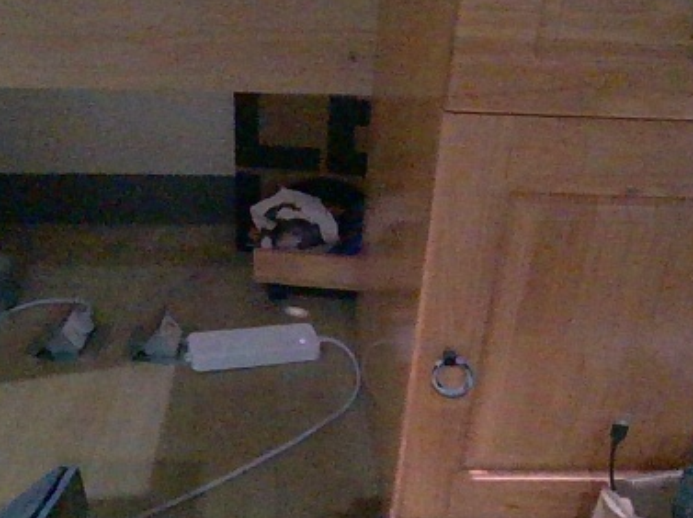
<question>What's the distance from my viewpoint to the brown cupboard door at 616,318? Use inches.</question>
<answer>27.8 in</answer>
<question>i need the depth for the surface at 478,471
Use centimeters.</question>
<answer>78.0 cm</answer>
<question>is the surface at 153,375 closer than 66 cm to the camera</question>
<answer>no</answer>
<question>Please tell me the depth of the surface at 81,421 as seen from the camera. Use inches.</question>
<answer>40.2 in</answer>
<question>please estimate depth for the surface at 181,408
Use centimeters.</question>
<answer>106.2 cm</answer>
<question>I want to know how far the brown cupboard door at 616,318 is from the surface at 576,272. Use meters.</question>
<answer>0.070 m</answer>
